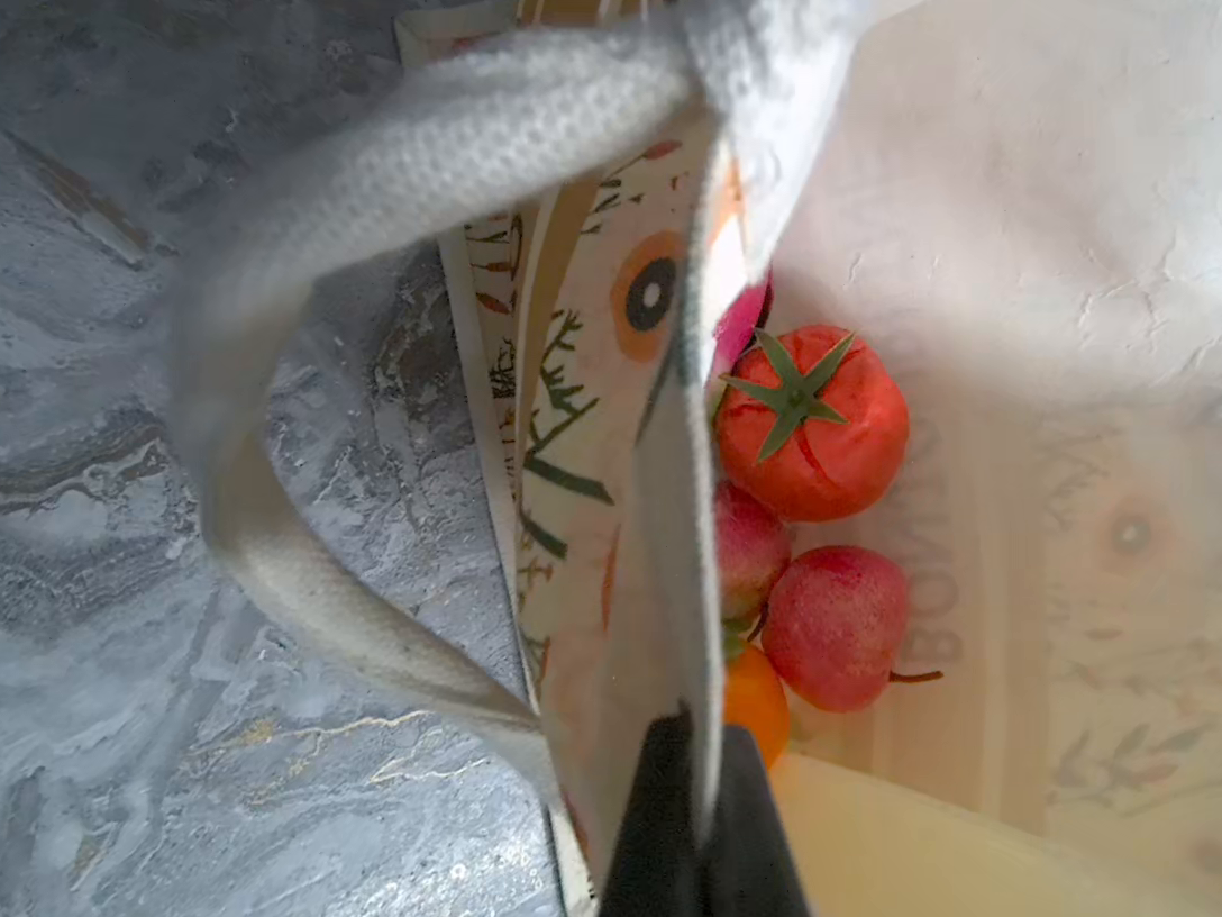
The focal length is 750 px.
What would you say the width of the red tomato seen at (817, 416) is? I need it in cm.
7.3

What's the camera's distance to the orange seen at (756, 692)? I need it in cm.
27.7

